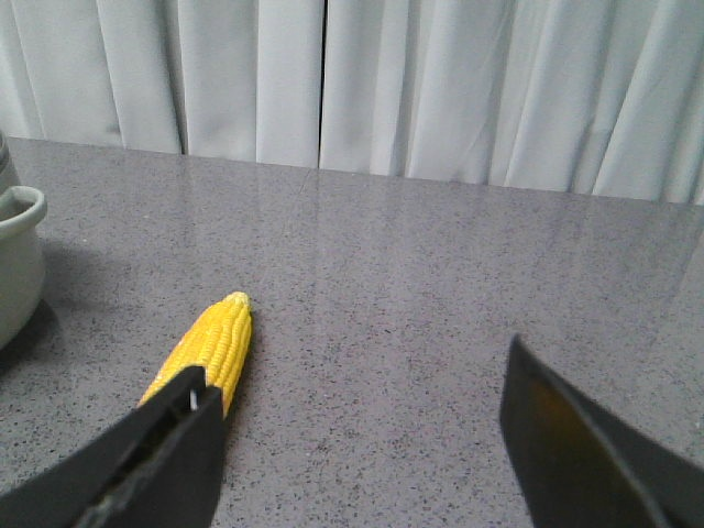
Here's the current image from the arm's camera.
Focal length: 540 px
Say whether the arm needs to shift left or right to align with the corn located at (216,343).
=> left
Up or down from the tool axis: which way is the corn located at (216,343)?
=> down
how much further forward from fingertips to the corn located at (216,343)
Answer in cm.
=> 22.9 centimetres
